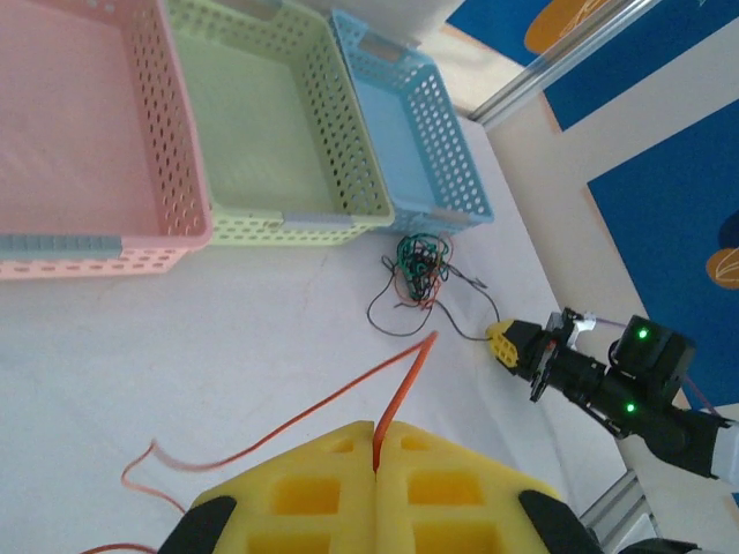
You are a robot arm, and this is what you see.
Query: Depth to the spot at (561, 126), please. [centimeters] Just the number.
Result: 85.8
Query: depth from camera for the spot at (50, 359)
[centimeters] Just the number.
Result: 31.2
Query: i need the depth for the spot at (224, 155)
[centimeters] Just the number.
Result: 47.6
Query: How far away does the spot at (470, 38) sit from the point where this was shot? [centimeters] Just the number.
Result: 74.6
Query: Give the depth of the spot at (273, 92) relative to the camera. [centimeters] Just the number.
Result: 56.2
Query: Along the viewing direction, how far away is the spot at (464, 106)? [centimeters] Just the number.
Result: 93.1
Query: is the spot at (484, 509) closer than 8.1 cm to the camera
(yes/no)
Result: yes
